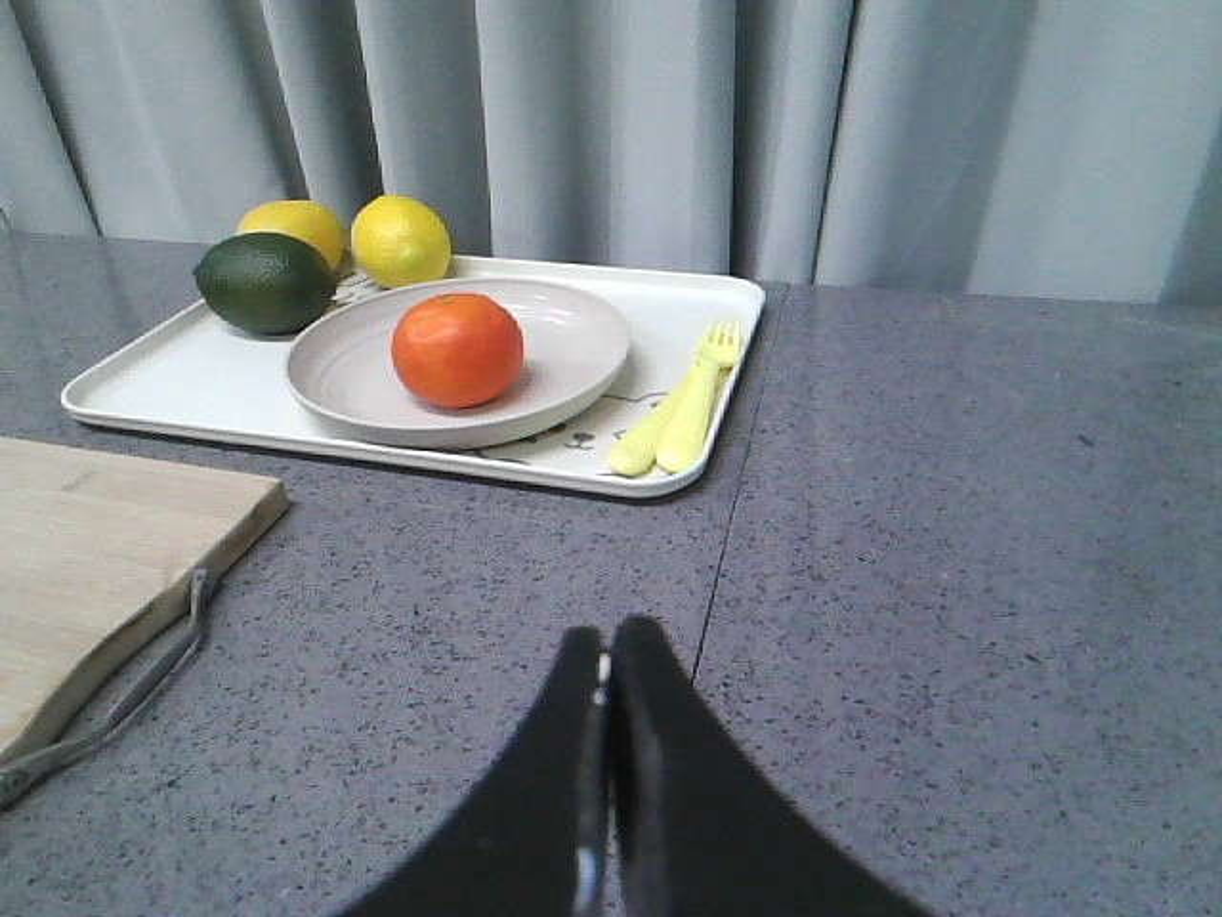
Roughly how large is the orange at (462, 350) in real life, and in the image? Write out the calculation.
Actual size ≈ 7.1 cm
Opposite edges: (392, 350), (524, 350)
Apparent size = 524 − 392 = 132 px
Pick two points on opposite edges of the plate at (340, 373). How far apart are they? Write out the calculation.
Actual size ≈ 19.3 cm
Opposite edges: (287, 363), (623, 363)
Apparent size = 623 − 287 = 336 px
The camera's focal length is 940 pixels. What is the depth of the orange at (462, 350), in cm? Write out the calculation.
Distance from the camera = focal length × actual size ÷ apparent size = 940 × 7.1 ÷ 132 = 50.6 cm
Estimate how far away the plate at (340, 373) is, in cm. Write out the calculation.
Distance from the camera = focal length × actual size ÷ apparent size = 940 × 19.3 ÷ 336 = 54.0 cm
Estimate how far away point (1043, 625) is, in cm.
37.6
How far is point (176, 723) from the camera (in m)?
0.346
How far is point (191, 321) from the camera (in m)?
0.641
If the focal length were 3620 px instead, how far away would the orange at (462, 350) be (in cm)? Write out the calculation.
Distance from the camera = focal length × actual size ÷ apparent size = 3620 × 7.1 ÷ 132 = 194.7 cm
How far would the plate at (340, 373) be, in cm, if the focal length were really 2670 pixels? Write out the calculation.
Distance from the camera = focal length × actual size ÷ apparent size = 2670 × 19.3 ÷ 336 = 153.4 cm
